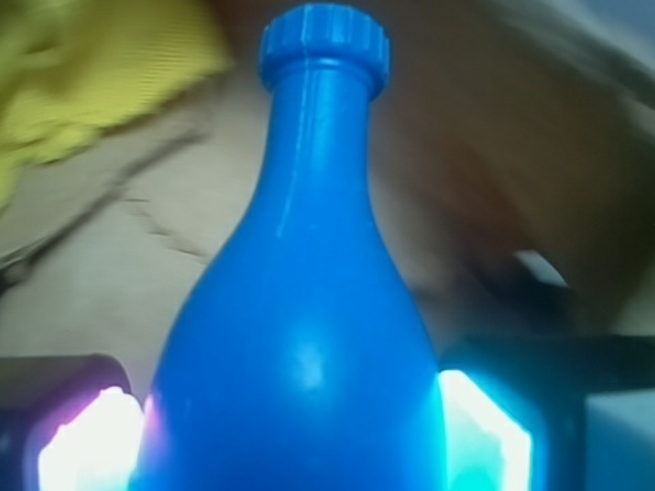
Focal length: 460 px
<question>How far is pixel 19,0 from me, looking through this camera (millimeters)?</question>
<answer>147 millimeters</answer>
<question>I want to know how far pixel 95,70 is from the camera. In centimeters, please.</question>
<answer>17.0 centimeters</answer>
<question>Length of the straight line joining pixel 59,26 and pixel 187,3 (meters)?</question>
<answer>0.056 meters</answer>
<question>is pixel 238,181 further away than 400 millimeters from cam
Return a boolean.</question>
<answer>False</answer>
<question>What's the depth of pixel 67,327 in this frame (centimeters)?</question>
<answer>15.9 centimeters</answer>
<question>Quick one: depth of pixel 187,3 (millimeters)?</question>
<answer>185 millimeters</answer>
